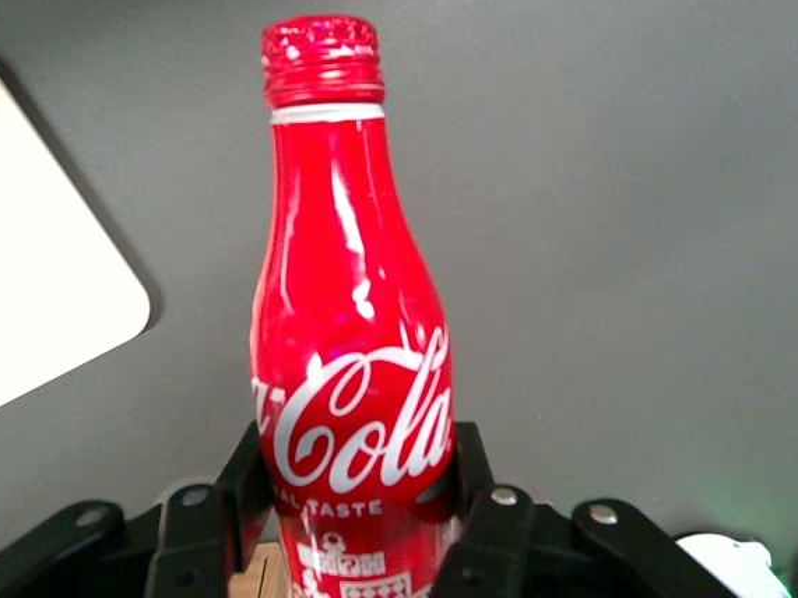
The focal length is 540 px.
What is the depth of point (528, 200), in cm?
49.2
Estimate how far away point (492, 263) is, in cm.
50.4
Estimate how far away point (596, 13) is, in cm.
45.6
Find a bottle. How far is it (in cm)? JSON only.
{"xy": [351, 361], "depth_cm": 10.3}
